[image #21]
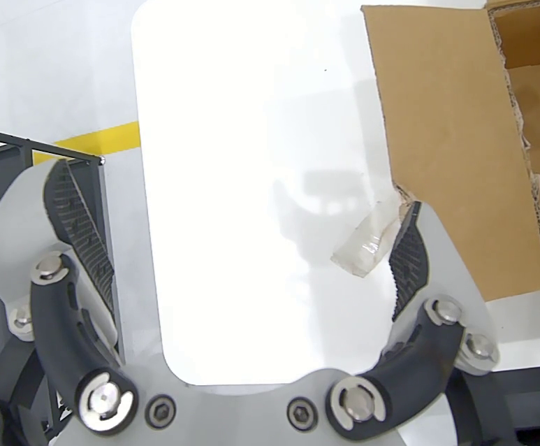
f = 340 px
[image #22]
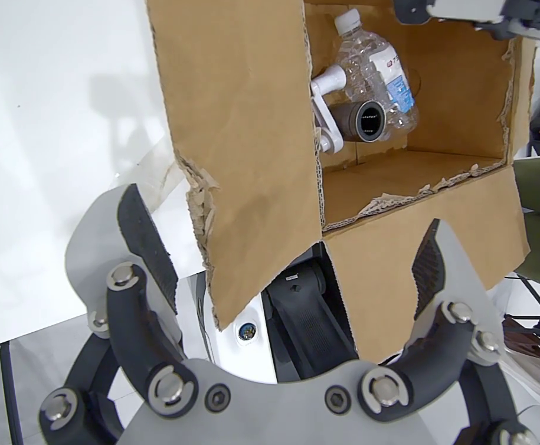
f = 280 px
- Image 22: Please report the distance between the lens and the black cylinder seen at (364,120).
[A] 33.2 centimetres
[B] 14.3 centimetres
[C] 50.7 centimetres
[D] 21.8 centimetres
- A
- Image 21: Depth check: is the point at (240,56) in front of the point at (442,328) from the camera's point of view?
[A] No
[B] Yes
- A
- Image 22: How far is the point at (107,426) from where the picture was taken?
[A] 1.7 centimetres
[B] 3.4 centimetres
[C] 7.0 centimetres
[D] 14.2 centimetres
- C
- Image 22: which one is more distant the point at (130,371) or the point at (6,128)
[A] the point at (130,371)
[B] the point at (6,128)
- B
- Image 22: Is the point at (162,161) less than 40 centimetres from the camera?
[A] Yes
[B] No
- A
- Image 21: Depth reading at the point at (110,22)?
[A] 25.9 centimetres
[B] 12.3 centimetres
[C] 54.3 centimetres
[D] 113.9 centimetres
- D
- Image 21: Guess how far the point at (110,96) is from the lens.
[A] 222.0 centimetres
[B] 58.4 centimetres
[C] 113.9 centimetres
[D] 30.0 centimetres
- C
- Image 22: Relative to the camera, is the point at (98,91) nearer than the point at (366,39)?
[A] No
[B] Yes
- B
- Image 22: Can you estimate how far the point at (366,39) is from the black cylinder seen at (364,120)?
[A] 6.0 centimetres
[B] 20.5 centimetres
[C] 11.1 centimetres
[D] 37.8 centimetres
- C
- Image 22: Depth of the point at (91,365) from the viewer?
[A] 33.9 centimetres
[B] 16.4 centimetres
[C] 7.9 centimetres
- C
